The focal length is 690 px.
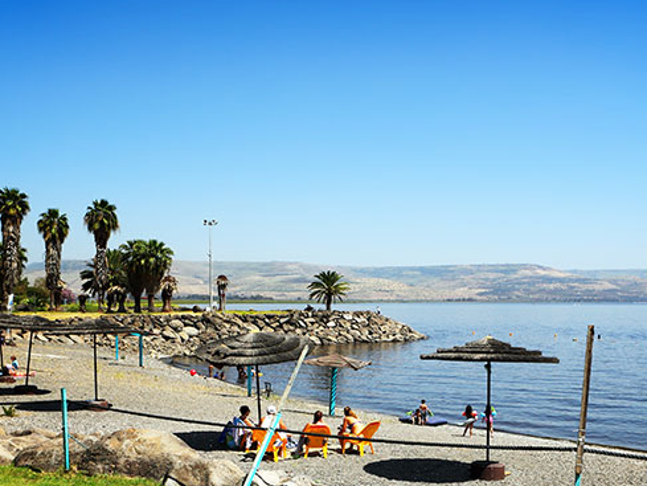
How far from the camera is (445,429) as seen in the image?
25934 mm

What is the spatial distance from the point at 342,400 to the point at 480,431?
1463cm

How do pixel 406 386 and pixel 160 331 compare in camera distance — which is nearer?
pixel 406 386

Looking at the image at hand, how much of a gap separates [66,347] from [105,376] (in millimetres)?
20302

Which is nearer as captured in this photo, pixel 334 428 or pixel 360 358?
pixel 334 428

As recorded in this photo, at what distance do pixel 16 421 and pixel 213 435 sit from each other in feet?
17.4

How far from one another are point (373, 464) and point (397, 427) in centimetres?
830

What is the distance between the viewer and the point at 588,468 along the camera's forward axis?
1588 centimetres

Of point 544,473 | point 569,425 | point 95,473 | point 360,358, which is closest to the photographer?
point 95,473

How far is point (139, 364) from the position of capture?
43339 mm

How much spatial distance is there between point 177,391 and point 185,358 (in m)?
32.1

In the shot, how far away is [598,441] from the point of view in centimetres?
2784

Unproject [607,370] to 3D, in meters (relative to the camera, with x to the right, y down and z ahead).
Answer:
(24.35, 10.89, 57.69)

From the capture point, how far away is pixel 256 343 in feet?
56.6

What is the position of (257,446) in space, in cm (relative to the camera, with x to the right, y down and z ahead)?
(-164, 510, 1737)

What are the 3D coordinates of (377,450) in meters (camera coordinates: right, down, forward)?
(1.42, 5.40, 17.85)

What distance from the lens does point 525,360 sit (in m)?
14.7

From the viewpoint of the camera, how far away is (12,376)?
2805 cm

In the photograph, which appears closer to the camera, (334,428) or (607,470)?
(607,470)

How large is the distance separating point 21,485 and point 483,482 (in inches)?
354

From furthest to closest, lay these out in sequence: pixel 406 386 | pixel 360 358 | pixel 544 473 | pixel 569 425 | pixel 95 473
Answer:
pixel 360 358
pixel 406 386
pixel 569 425
pixel 544 473
pixel 95 473

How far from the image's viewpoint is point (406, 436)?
2165 centimetres

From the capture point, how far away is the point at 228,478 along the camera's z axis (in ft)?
34.6
